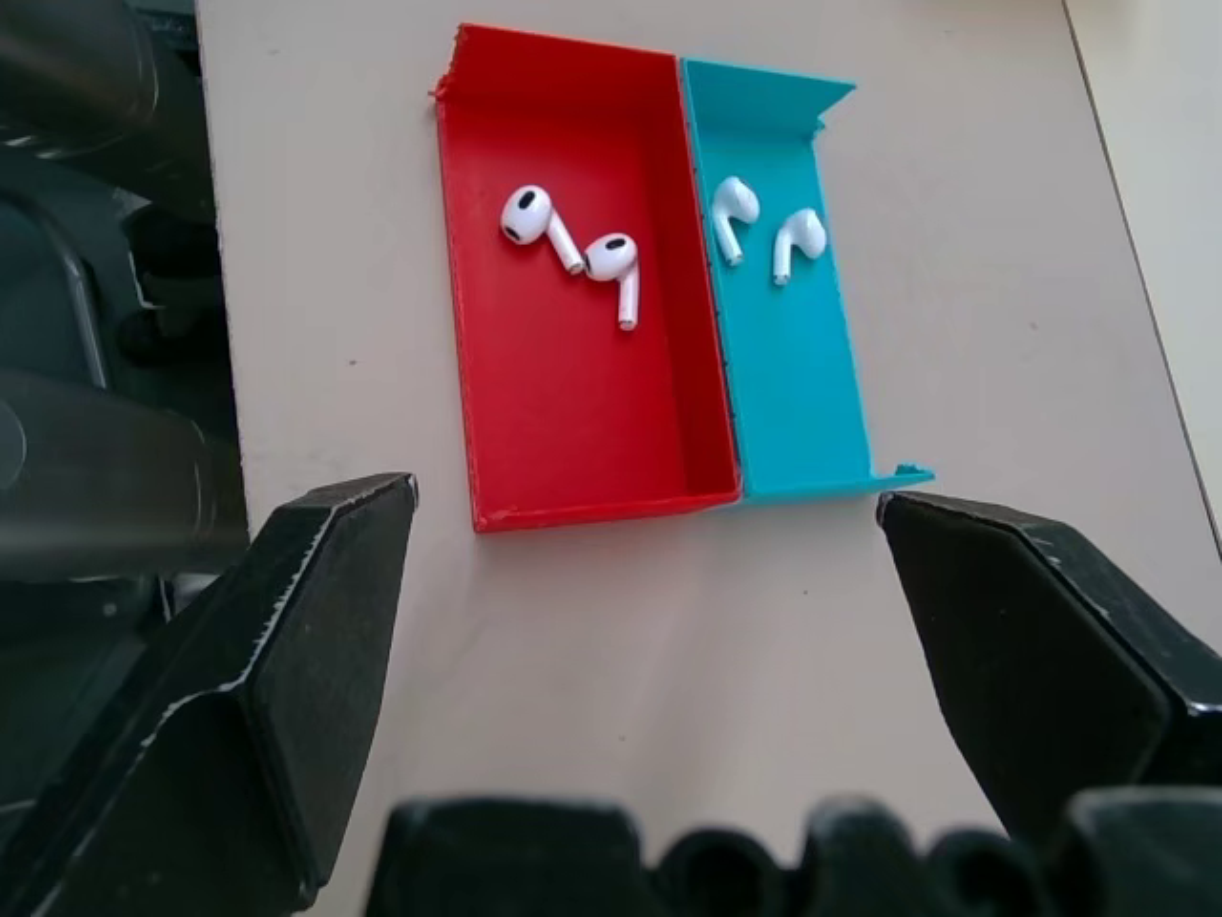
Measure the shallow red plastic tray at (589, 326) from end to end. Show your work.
Physical span: about 15.0 cm
Opposite edges: (563, 39), (608, 519)
Apparent span = sqrt((608 - 563)^2 + (519 - 39)^2) = 482 px
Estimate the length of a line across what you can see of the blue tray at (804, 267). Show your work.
Physical span: about 15.2 cm
Opposite edges: (773, 71), (840, 495)
Apparent span = sqrt((840 - 773)^2 + (495 - 71)^2) = 429 px
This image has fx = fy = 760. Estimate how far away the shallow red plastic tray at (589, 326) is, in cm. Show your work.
Distance from the camera = focal length * physical span / apparent span = 760 * 15.0 / 482 = 23.7 cm
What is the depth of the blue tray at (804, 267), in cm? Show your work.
Distance from the camera = focal length * physical span / apparent span = 760 * 15.2 / 429 = 26.9 cm
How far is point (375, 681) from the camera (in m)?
0.085
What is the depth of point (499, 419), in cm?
23.6
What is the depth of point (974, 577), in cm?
8.0
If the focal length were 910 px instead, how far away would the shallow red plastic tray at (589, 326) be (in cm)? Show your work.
Distance from the camera = focal length * physical span / apparent span = 910 * 15.0 / 482 = 28.3 cm
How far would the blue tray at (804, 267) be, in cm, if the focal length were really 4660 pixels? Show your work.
Distance from the camera = focal length * physical span / apparent span = 4660 * 15.2 / 429 = 165.1 cm
